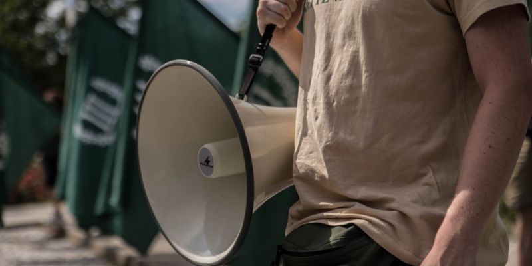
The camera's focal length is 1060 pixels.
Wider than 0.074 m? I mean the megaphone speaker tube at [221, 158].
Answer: no
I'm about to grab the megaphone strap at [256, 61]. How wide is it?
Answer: 0.02 m
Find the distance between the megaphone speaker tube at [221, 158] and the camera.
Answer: 1.48 m
